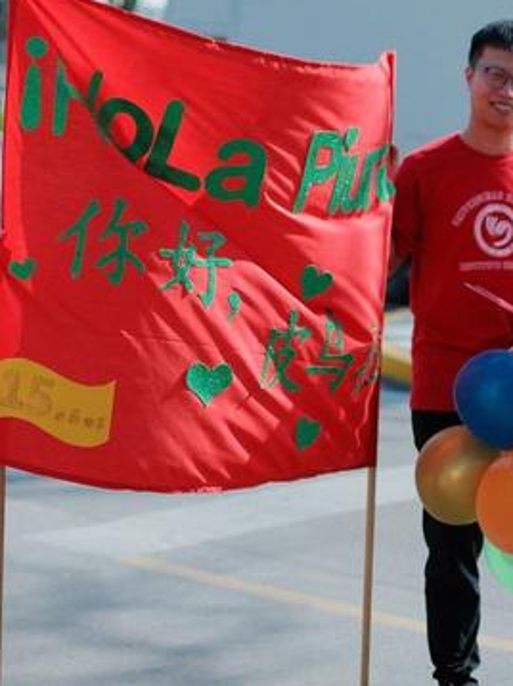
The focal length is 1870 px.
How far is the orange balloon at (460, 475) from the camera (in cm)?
509.4
